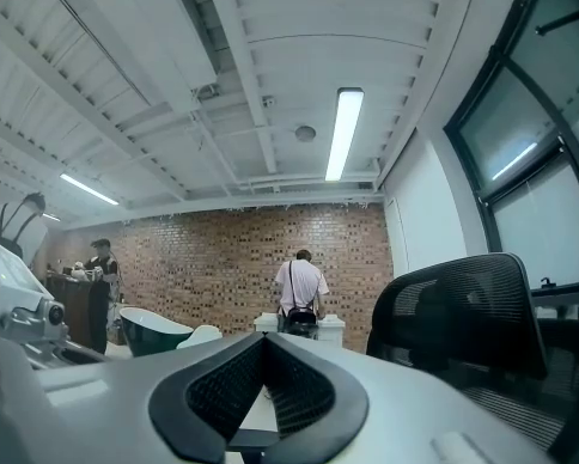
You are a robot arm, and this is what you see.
Pixel [170, 181] — depth?
[a] 2.60 meters
[b] 1.62 meters
a
Depth estimate for pixel [323, 267], please.
[a] 4.43 meters
[b] 7.88 meters
[c] 2.49 meters
[d] 14.01 meters
c
Give the depth of pixel [158, 324] relative to the camera.
[a] 0.93 meters
[b] 1.94 meters
[c] 1.34 meters
b
Distance from camera: which is greater, pixel [233, 237] or pixel [401, 114]?
[a] pixel [233, 237]
[b] pixel [401, 114]
a
Find the distance between pixel [170, 181] and pixel [158, 324].
[a] 1.10 meters
[b] 2.28 meters
b
between pixel [132, 224] and pixel [180, 270] which is further from camera
[a] pixel [132, 224]
[b] pixel [180, 270]
a
Could you work out the distance between pixel [323, 267] and pixel [132, 224]?
[a] 2.71 meters
[b] 3.91 meters
[c] 5.63 meters
[d] 1.88 meters
b
